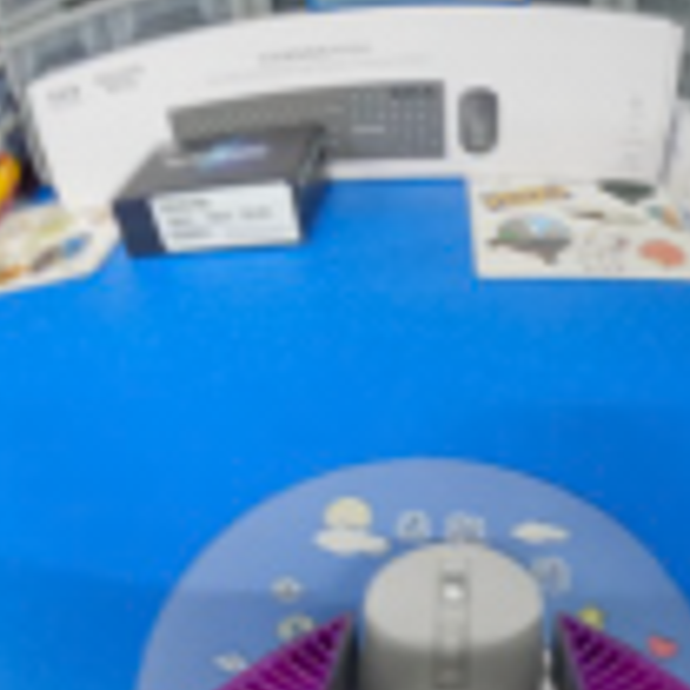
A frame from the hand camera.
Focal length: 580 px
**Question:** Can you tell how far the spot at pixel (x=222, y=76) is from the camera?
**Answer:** approx. 406 millimetres

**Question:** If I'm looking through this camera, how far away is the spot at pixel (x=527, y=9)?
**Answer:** approx. 337 millimetres

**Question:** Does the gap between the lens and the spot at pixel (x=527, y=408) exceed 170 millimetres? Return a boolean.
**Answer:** true

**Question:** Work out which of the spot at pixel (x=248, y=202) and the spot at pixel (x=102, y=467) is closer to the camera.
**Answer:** the spot at pixel (x=102, y=467)

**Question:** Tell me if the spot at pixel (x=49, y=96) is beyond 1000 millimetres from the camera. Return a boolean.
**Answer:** false

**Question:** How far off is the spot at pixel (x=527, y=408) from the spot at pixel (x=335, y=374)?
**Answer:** approx. 98 millimetres

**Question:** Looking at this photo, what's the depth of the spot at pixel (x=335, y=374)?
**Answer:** approx. 298 millimetres

